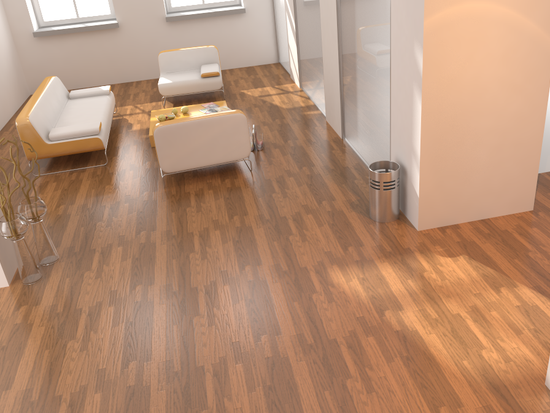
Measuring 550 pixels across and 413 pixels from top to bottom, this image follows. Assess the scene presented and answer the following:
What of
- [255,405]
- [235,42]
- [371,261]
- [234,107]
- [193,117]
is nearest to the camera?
[255,405]

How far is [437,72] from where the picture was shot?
12.2ft

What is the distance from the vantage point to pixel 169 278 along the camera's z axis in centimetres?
405

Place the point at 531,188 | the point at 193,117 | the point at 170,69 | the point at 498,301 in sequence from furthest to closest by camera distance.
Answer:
the point at 170,69 > the point at 193,117 > the point at 531,188 > the point at 498,301

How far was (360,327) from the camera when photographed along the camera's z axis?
3.37 m

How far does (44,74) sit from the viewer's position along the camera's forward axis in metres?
9.16

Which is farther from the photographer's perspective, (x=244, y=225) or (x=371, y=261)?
(x=244, y=225)

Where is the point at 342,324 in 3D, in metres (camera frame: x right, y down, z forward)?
(0.42, 0.74, 3.41)

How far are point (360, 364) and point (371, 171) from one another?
5.59 ft

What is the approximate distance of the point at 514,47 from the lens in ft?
12.2

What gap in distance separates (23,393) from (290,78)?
21.5 feet

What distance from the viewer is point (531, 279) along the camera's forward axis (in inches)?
142

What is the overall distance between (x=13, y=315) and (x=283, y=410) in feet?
6.94

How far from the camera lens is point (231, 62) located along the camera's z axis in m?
9.58

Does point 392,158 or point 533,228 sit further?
point 392,158

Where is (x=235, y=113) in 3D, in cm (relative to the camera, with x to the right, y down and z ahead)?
(-38, -90, 526)

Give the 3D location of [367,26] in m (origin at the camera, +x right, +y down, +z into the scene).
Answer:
(0.81, -1.57, 4.71)

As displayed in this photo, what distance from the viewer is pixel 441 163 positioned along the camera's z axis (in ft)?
13.3

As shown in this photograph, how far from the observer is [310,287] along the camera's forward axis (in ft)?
12.4

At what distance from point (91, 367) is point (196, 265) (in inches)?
44.2

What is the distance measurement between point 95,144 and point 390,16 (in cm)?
349

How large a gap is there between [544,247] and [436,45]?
1.66 m

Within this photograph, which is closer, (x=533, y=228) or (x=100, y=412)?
(x=100, y=412)
